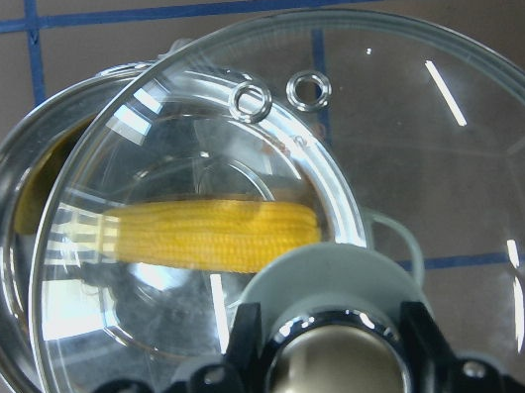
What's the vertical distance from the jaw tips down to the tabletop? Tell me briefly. The drop is 245 mm.
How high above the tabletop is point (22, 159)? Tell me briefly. Its height is 82 mm.
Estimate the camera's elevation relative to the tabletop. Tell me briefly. It's 400 mm up.
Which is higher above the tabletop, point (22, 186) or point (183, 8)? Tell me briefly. Point (22, 186) is higher.
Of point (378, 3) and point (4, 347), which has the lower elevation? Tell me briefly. It's point (378, 3).
